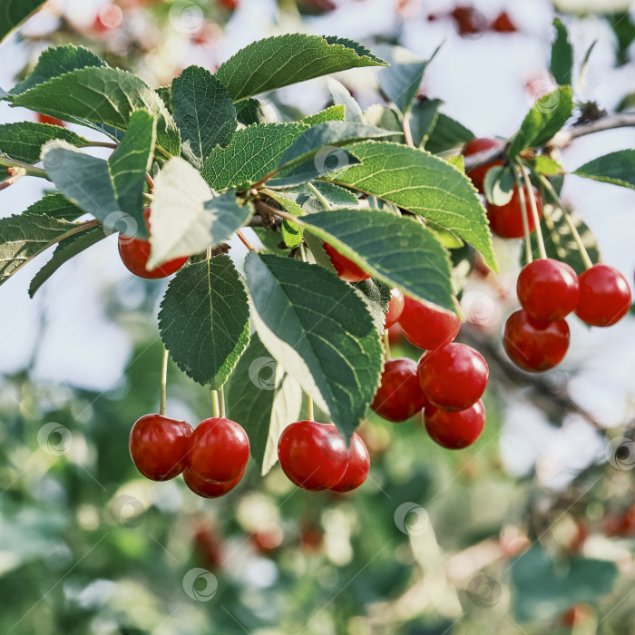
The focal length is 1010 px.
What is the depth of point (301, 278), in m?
0.248
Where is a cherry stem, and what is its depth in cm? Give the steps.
Position in the image: (569, 221)
Endpoints: (542, 174), (591, 266)
Size in pixels = √((591 − 542)² + (266 − 174)²) = 104 px
Actual size ≈ 3.6 cm
Distance from the camera = focal length × actual size / size in pixels = 1010 × 3.6 / 104 = 35.0 cm
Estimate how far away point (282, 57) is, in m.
0.273
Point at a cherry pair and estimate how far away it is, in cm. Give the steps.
Position in the image: (190, 452)
Endpoints: (129, 441), (246, 462)
Size in pixels = √((246 − 129)² + (462 − 441)²) = 119 px
Actual size ≈ 3.4 cm
Distance from the camera = focal length × actual size / size in pixels = 1010 × 3.4 / 119 = 28.9 cm
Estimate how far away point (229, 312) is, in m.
0.271
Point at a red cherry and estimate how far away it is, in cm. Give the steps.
Position in the image: (453, 376)
Endpoints: (419, 378), (488, 374)
Size in pixels = √((488 − 419)² + (378 − 374)²) = 69 px
Actual size ≈ 2.1 cm
Distance from the camera = focal length × actual size / size in pixels = 1010 × 2.1 / 69 = 30.7 cm
